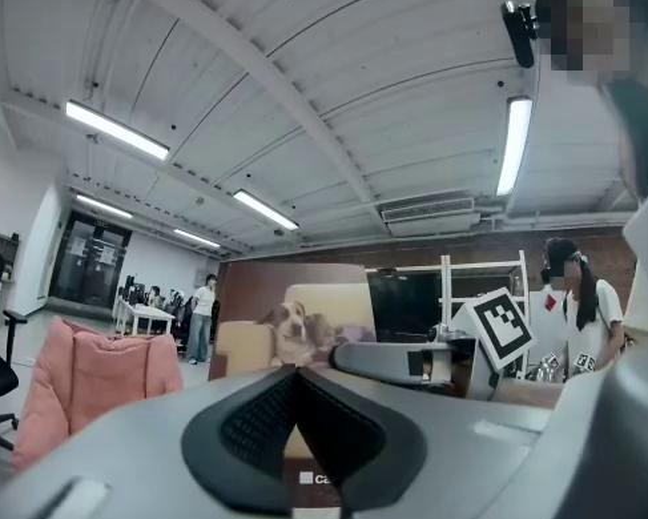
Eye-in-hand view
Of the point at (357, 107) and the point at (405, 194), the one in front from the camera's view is the point at (357, 107).
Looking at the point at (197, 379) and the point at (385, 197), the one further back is the point at (385, 197).
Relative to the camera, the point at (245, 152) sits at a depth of 2.27 m.
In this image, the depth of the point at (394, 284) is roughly 2.75 m.
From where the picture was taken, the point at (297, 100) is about 1.53 m away.
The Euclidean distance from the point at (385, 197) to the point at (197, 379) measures 3.81 m.
